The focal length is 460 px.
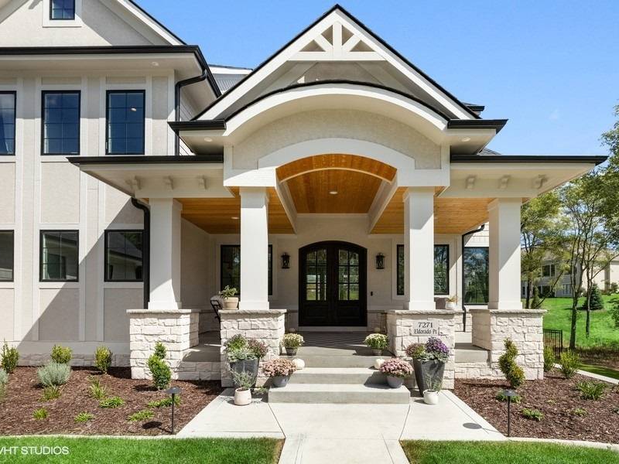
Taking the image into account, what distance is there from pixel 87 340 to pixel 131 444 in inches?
244

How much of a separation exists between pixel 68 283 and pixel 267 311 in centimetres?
572

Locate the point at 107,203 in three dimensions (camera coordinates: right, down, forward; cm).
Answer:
(-479, -67, 1099)

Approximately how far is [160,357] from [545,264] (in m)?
19.5

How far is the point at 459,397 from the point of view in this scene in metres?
7.55

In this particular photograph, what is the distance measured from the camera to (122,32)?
11.5 m

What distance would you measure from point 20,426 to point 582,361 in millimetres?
15389

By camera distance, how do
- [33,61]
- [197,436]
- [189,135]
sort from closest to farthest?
[197,436] → [189,135] → [33,61]

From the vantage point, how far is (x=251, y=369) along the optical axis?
751cm

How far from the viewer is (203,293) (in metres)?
13.5

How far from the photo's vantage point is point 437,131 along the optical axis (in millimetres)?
7904

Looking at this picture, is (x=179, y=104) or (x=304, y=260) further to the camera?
(x=304, y=260)

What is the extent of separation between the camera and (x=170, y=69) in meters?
11.0

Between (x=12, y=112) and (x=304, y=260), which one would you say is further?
(x=304, y=260)

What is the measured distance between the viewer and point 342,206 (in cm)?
1302

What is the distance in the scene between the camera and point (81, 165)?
8452 millimetres

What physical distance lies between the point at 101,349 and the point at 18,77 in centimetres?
692

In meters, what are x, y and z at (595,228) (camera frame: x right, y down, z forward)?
(11.59, -0.14, 18.18)

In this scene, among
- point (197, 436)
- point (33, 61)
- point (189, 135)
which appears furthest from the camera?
point (33, 61)

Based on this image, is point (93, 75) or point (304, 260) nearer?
point (93, 75)

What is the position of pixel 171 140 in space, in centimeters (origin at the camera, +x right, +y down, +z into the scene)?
(-326, -216, 1090)

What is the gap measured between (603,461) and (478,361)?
3609 mm

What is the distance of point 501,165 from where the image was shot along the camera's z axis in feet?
27.3
